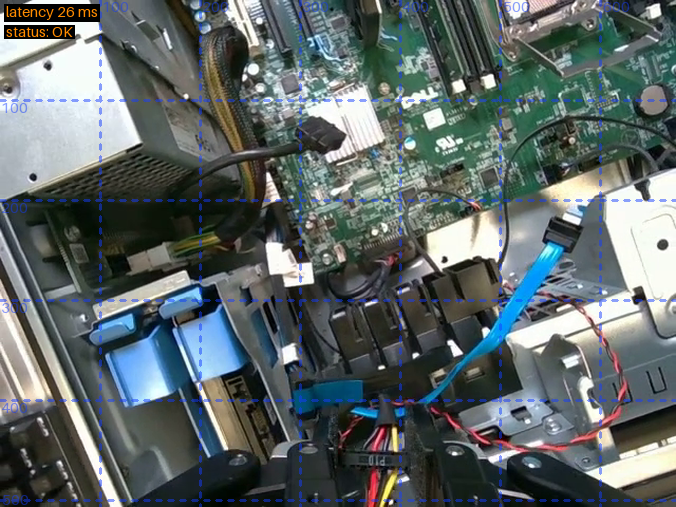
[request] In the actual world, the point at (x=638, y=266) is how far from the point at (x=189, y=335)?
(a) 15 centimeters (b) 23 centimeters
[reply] (b) 23 centimeters
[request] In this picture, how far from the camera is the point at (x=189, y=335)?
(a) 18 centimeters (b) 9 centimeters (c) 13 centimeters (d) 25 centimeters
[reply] (a) 18 centimeters
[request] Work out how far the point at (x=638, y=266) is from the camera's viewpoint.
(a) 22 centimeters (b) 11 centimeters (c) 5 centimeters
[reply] (a) 22 centimeters
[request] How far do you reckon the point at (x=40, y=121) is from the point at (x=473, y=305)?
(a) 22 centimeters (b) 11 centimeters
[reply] (a) 22 centimeters
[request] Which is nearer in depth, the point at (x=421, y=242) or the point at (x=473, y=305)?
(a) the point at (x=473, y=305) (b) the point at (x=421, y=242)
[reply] (a) the point at (x=473, y=305)
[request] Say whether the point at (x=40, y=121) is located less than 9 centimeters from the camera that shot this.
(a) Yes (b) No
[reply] (b) No
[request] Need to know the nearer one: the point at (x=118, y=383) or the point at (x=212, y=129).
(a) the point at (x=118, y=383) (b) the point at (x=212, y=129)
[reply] (a) the point at (x=118, y=383)
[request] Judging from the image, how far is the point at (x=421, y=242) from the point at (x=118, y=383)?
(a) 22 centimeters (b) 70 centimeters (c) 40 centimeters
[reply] (a) 22 centimeters
